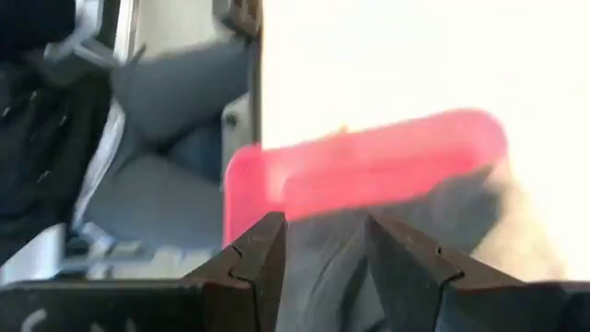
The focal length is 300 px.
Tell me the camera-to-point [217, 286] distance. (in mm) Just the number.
39
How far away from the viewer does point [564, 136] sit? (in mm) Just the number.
191
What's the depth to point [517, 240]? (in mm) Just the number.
196
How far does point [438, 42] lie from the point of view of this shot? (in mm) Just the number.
239
